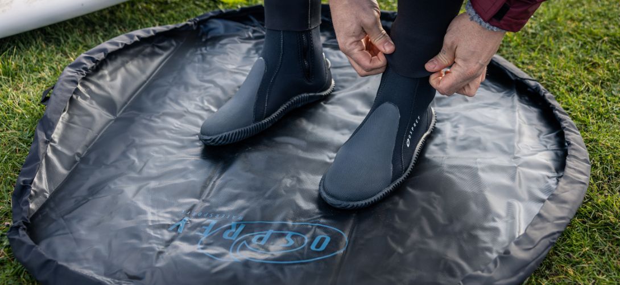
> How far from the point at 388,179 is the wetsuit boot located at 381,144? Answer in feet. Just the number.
0.2
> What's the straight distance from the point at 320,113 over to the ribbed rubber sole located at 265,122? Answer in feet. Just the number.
0.4
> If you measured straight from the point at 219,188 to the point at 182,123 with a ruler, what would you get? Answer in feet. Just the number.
0.7
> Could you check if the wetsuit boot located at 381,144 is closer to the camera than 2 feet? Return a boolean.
False
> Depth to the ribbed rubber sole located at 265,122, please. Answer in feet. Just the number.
4.4
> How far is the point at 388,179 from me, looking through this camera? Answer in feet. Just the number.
3.9
